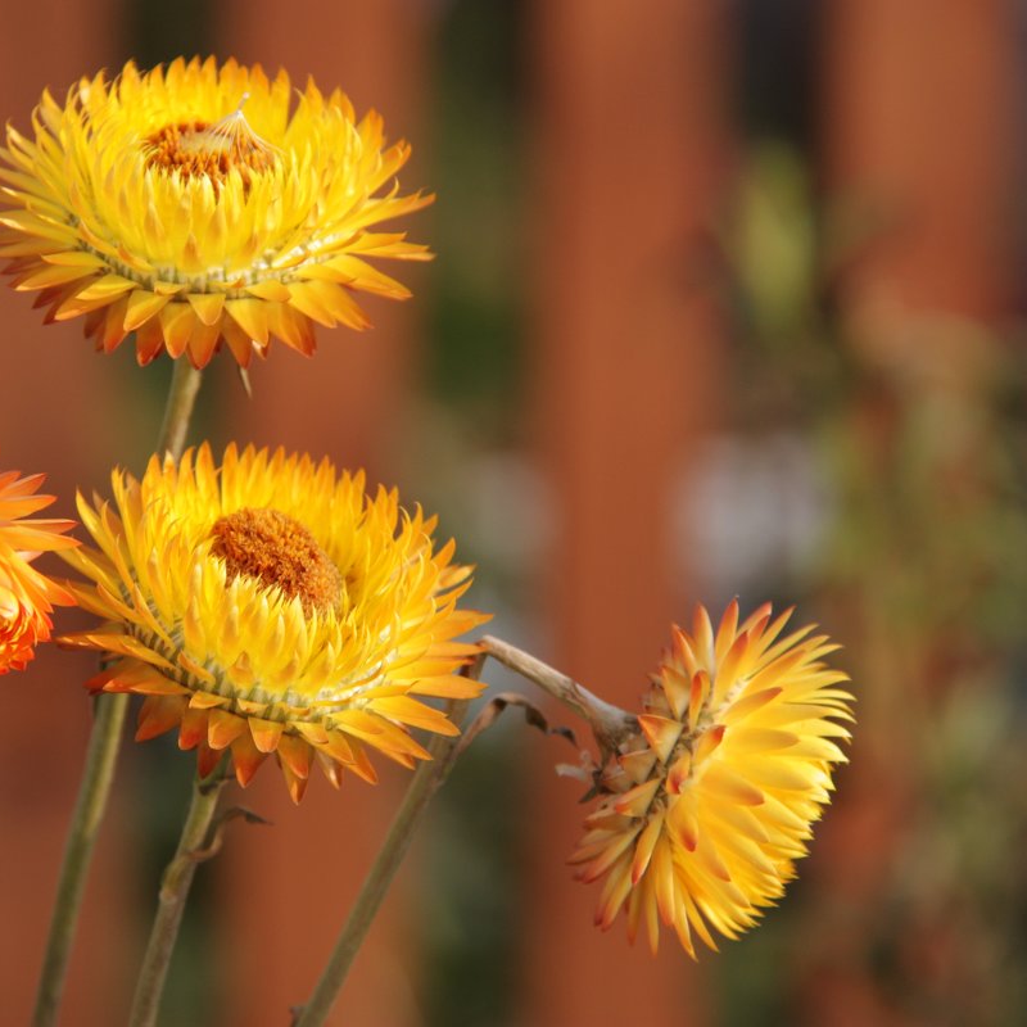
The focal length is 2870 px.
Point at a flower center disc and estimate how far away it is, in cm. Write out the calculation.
Location: (277, 556)
Edge pixels: (216, 520), (342, 595)
Size in the image = √((342 - 216)² + (595 - 520)²) = 147 px
Physical size ≈ 1.6 cm
Depth = focal length × physical size / size in the image = 2870 × 1.6 / 147 = 31.2 cm
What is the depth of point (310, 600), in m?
0.312
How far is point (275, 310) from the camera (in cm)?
32.1
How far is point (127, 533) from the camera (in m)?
0.308
